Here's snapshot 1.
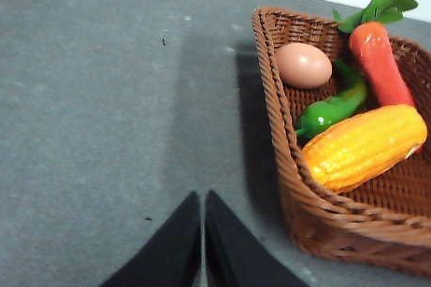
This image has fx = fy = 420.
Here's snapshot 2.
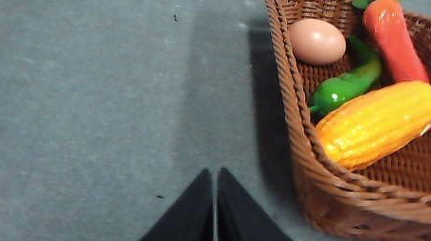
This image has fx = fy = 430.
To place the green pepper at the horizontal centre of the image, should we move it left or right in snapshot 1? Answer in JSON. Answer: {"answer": "left"}
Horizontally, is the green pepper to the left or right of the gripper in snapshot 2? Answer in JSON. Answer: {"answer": "right"}
